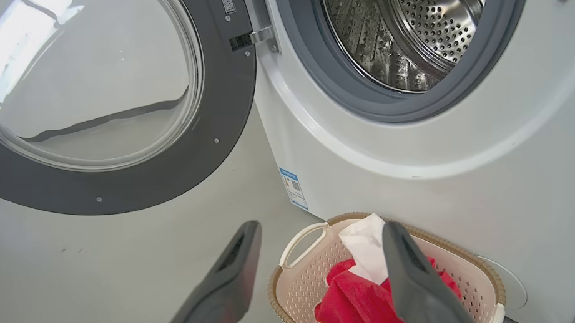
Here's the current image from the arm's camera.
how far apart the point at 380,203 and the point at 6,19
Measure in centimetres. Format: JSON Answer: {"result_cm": 54.4}
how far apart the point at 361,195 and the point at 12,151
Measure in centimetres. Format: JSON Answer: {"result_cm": 50.8}
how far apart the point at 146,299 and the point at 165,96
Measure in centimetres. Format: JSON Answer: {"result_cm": 46.6}
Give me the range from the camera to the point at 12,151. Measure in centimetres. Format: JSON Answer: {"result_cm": 42.3}
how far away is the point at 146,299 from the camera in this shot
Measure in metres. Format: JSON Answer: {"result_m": 0.678}
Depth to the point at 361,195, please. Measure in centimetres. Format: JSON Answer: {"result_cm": 52.6}
